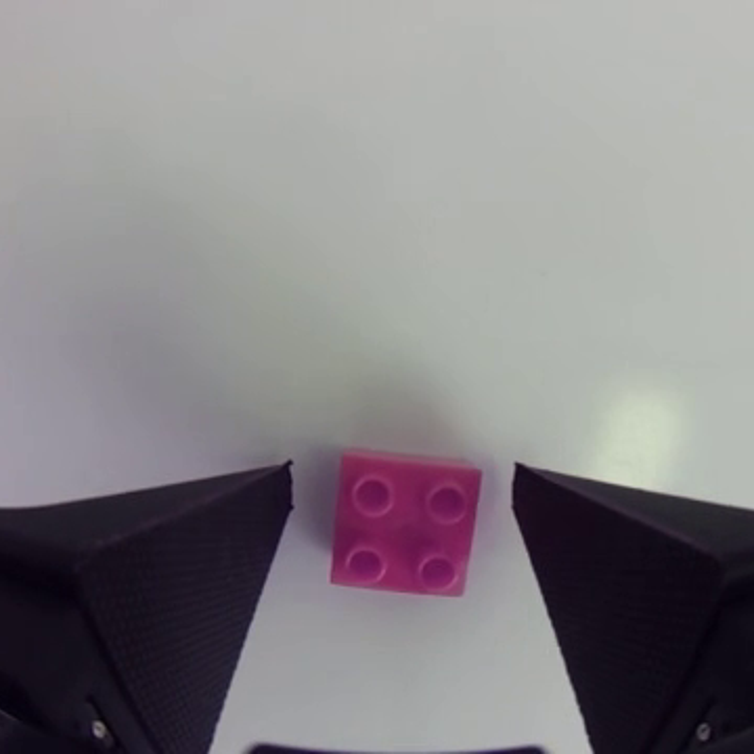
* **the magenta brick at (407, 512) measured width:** 0.031 meters
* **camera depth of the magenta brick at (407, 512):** 0.101 meters
